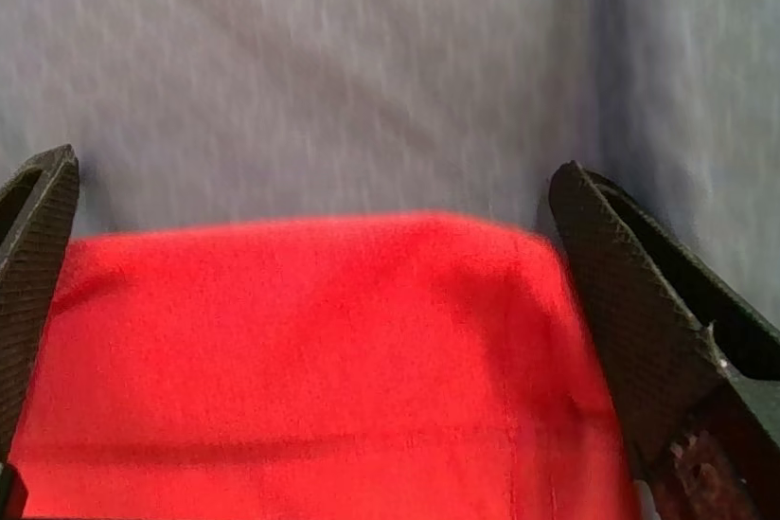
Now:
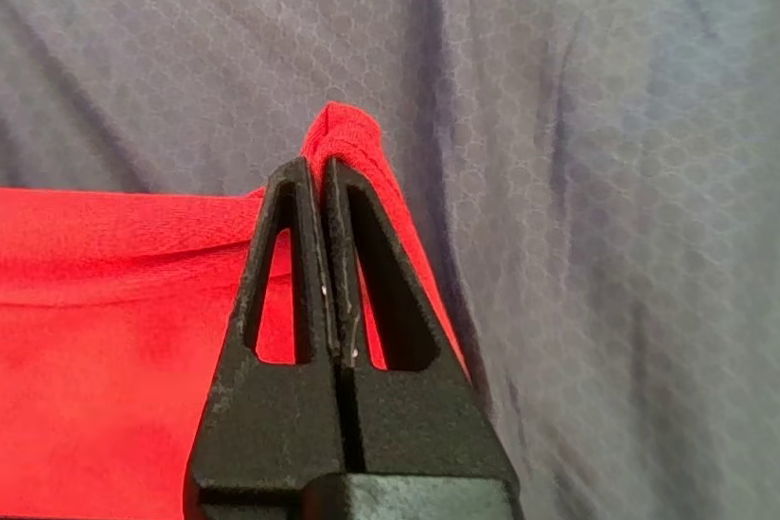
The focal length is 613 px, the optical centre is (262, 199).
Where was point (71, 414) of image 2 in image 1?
out of view
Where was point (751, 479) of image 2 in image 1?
out of view
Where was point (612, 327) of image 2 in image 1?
out of view
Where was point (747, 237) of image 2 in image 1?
out of view
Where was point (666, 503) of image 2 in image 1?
out of view
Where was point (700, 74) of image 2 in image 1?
out of view
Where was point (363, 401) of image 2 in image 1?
on the gripper
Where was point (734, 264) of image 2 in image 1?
out of view
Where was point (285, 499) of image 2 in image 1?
on the gripper
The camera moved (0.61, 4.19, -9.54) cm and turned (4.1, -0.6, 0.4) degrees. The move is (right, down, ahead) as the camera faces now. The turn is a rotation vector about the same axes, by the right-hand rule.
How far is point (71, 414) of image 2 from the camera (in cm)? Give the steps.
In image 1: out of view, so can't triangulate
Depth by eye ≈ 17.6 cm
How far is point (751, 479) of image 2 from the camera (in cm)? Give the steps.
In image 1: out of view, so can't triangulate
Depth by eye ≈ 17.6 cm
